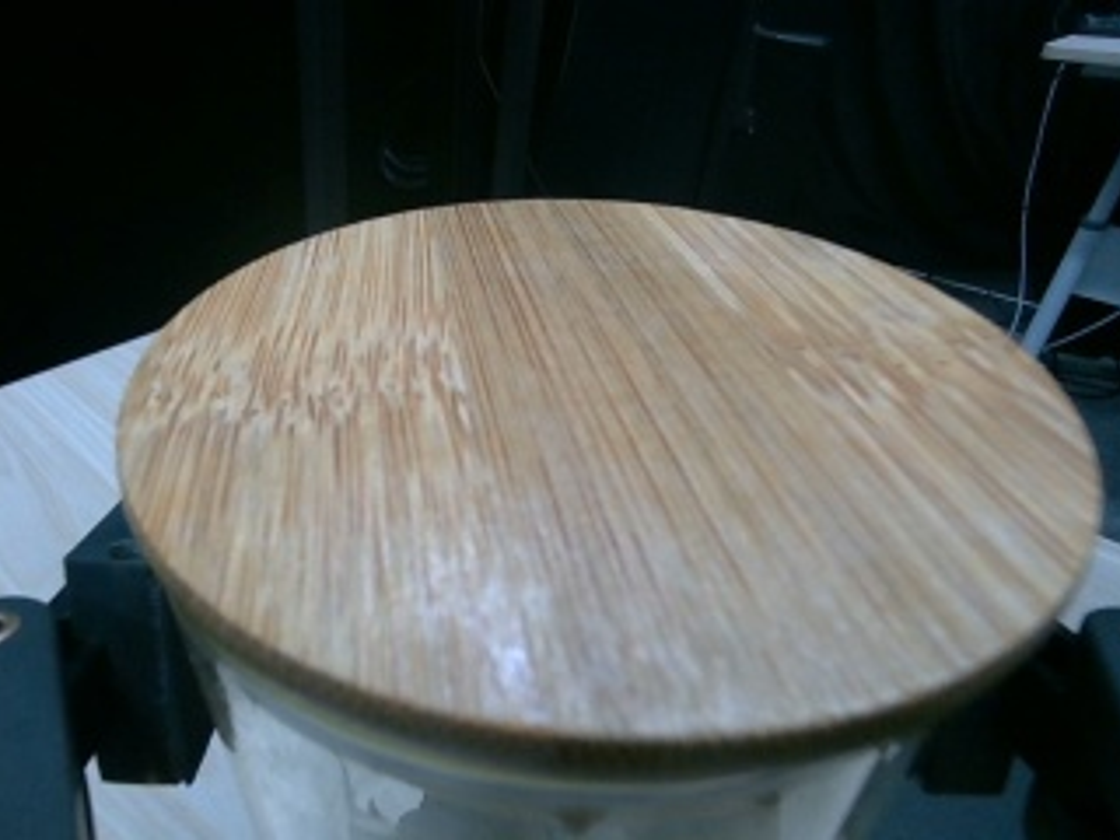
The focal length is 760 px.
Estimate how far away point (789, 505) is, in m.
0.06
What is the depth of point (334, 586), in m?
0.06
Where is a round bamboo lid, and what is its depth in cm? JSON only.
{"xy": [607, 474], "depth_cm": 6.7}
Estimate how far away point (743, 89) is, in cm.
142.3
